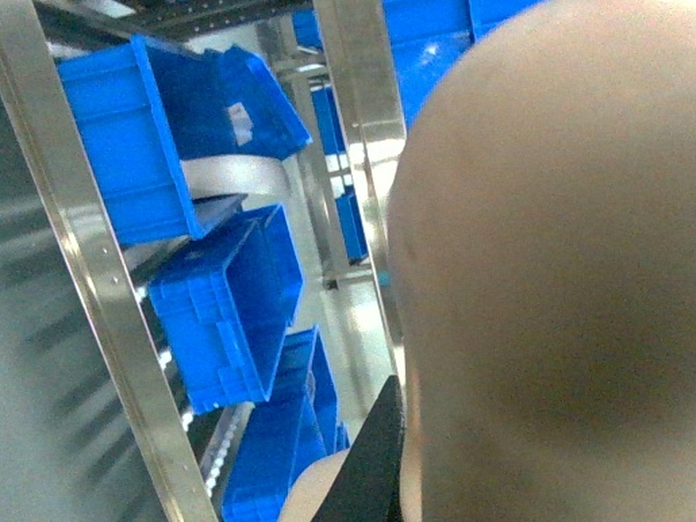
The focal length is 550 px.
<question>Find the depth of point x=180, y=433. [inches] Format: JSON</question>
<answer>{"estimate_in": 42.7}</answer>
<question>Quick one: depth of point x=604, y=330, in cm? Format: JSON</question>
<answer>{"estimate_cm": 4.8}</answer>
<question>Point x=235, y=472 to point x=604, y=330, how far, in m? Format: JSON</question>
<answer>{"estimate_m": 1.411}</answer>
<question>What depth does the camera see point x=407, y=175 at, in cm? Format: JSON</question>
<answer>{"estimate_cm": 6.1}</answer>
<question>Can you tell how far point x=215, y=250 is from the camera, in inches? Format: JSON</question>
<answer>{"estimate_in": 49.8}</answer>
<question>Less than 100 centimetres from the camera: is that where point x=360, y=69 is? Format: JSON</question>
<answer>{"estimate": true}</answer>
